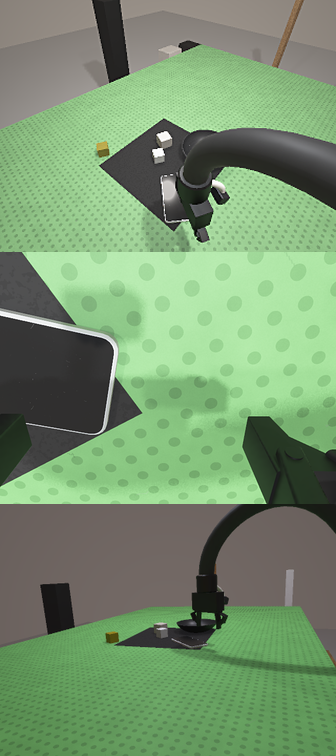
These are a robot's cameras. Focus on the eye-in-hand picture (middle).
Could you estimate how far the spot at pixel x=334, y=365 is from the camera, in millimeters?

around 155 millimeters

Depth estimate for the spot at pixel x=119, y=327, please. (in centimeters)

around 14.1 centimeters

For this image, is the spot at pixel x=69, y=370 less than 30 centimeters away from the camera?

yes

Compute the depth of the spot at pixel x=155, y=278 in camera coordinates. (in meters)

around 0.130 meters

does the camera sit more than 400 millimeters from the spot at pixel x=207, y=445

no

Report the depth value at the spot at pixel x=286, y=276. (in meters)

around 0.131 meters

